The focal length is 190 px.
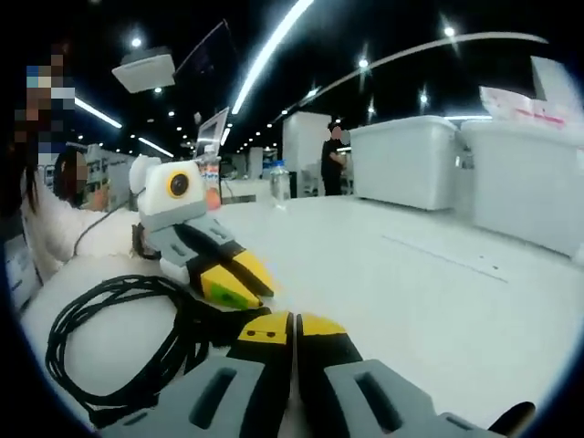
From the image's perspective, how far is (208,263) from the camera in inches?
5.73

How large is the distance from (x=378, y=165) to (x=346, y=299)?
57.6 centimetres

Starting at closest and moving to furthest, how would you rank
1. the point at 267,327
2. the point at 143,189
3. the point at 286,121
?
the point at 267,327 < the point at 143,189 < the point at 286,121

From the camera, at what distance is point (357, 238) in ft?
0.962

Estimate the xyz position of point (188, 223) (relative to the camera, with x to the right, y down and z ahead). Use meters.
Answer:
(-0.123, 0.004, 0.186)

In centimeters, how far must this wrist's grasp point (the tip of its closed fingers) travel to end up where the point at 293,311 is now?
2.3

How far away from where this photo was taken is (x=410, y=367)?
71 mm

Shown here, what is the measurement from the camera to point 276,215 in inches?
18.19

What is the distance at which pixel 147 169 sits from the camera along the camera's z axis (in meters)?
0.152

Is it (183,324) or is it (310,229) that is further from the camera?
(310,229)

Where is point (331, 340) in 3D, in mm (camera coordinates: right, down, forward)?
(14, 54, 73)

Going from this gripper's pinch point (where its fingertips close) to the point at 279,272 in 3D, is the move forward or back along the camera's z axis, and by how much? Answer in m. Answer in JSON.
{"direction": "forward", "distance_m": 0.067}

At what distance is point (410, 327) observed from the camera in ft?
0.339

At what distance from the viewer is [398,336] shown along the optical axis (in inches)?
3.85

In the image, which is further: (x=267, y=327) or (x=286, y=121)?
(x=286, y=121)

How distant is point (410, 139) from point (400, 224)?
28.3cm

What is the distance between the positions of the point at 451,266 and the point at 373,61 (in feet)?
11.265

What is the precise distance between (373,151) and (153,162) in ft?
2.084

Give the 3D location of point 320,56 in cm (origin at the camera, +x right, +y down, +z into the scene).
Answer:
(34.0, -281.1, 241.3)

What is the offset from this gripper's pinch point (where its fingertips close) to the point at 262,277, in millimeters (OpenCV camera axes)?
(-43, -7, 24)

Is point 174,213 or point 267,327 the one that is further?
point 174,213

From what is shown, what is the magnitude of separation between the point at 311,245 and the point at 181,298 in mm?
183

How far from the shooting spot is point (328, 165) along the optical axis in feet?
10.201

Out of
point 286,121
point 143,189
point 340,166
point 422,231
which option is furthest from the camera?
point 286,121

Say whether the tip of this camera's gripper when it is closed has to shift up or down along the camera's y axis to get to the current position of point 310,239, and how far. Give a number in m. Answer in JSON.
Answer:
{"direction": "up", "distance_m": 0.025}

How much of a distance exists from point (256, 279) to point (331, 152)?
3.163 m

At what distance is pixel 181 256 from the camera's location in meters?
0.143
